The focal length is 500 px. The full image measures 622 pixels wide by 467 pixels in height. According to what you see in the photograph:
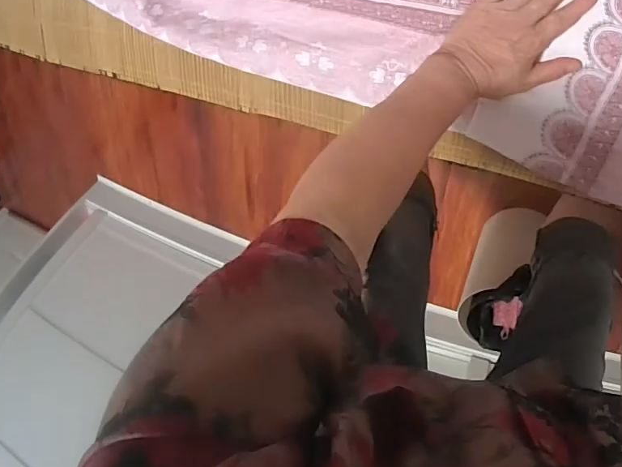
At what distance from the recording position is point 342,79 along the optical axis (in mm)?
512

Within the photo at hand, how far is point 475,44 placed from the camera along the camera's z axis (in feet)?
1.368

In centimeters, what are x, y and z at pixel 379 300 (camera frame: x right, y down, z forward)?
(8.3, 8.3, 61.2)

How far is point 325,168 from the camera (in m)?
0.350

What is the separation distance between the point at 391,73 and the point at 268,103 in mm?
189

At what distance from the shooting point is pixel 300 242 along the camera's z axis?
11.79 inches

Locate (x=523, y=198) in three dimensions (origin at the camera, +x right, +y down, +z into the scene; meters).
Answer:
(0.443, -0.071, 0.972)

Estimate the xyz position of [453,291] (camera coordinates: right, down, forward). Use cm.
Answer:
(36.5, 15.1, 124.9)

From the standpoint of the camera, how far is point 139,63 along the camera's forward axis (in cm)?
65.7

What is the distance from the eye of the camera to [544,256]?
666 millimetres

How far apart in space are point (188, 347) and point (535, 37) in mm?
384

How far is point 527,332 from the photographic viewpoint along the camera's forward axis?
2.017 feet

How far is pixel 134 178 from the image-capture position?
1.572 metres

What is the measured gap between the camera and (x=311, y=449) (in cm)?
21.8
